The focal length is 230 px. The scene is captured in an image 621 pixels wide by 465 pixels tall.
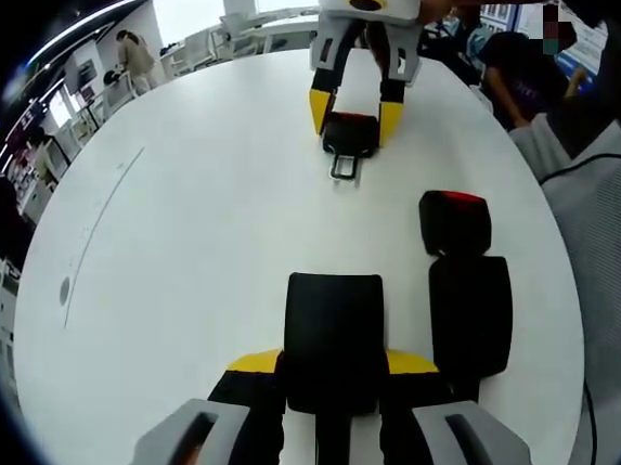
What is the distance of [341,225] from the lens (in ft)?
0.565

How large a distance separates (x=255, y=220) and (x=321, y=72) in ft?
0.502

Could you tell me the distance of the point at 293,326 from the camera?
109 millimetres

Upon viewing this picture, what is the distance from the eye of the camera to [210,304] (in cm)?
15.0

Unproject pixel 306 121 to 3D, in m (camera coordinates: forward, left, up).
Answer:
(0.251, 0.007, 0.131)

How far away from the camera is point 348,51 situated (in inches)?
6.98

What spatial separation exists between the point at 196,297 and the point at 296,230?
0.093 m

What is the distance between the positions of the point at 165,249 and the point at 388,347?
19.6 centimetres

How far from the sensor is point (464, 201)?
13.4 centimetres

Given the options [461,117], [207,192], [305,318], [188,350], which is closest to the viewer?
[305,318]

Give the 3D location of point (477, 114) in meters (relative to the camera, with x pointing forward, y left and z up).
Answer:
(0.256, -0.257, 0.192)

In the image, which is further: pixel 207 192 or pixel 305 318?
pixel 207 192

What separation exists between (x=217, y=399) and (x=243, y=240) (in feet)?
0.419

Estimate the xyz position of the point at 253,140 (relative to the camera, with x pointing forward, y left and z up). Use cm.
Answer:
(24.2, 6.7, 10.5)

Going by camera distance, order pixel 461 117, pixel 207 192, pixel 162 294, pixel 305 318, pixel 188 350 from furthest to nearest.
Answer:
pixel 461 117 > pixel 207 192 > pixel 162 294 > pixel 188 350 > pixel 305 318

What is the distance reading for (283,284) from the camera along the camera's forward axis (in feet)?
0.502

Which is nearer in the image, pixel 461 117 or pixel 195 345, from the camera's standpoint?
pixel 195 345

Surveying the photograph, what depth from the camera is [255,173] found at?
0.211m

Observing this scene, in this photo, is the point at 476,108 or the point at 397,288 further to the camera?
the point at 476,108

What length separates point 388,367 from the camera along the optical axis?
8.3 cm

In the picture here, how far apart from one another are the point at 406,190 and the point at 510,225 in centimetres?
11.2

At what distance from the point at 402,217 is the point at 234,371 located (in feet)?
0.511

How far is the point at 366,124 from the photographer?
0.649 feet
